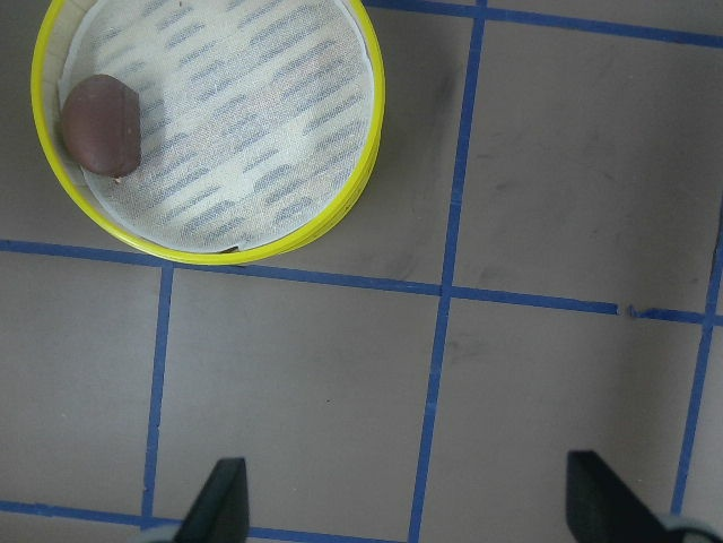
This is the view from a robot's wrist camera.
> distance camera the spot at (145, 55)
Somewhere near 36.1 cm.
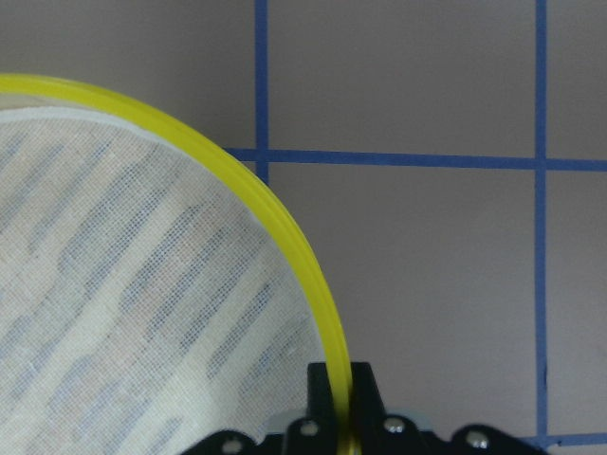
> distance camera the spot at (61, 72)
Somewhere near 33.0 cm.
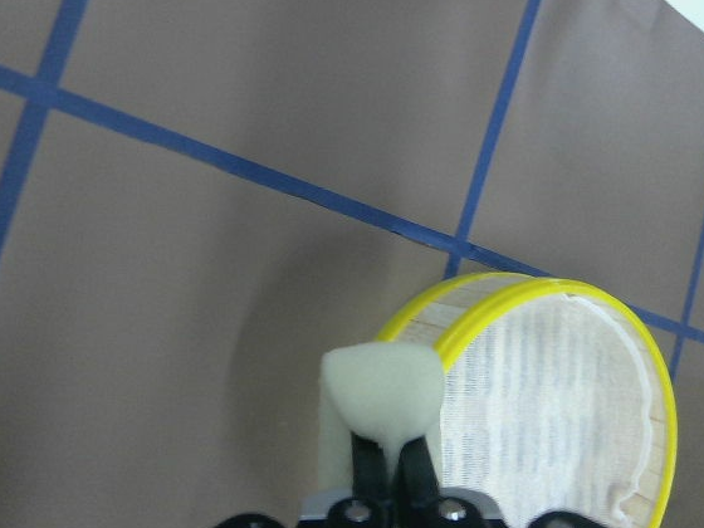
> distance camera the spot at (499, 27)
Somewhere near 36.0 cm.
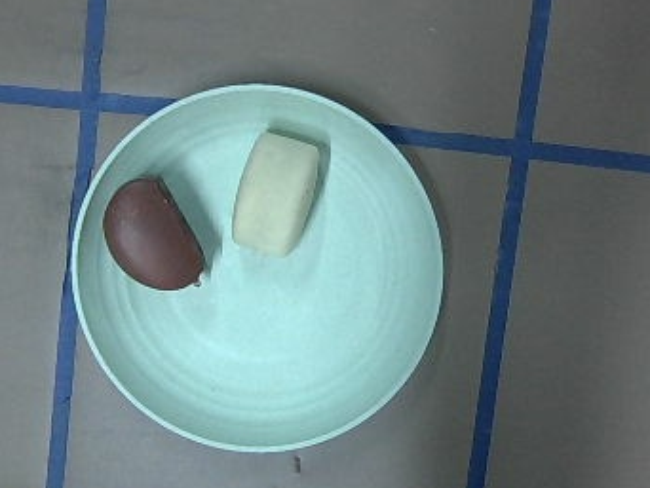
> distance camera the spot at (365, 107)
Somewhere near 48.7 cm.
